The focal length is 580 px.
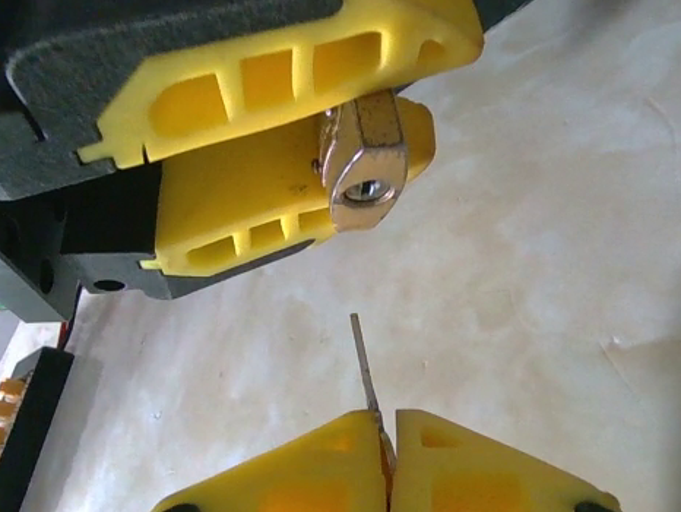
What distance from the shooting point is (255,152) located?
114 mm

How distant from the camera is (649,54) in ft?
0.361

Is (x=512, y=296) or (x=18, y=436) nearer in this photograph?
(x=512, y=296)

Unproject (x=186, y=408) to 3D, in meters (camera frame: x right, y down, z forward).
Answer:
(-0.056, 0.056, 0.217)

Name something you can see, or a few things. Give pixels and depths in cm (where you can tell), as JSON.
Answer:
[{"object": "key", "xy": [366, 366]}, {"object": "padlock", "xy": [366, 167], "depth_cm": 9.6}]

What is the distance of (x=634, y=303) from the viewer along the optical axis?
0.310 ft

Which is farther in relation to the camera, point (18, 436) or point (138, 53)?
point (18, 436)

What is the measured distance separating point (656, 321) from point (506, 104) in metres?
0.069

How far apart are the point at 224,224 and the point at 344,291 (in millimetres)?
62

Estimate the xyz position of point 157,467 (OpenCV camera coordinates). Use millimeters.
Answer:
(-66, 77, 217)

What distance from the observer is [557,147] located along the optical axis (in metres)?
0.121

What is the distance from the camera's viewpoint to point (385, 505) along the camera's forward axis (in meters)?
0.066

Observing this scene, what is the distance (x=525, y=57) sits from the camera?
0.461 ft

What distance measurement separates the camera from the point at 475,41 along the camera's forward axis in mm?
92

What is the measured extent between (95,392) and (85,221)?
0.760 feet

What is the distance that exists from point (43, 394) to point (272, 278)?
231 mm

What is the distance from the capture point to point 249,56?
7.3cm

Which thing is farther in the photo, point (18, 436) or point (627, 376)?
point (18, 436)
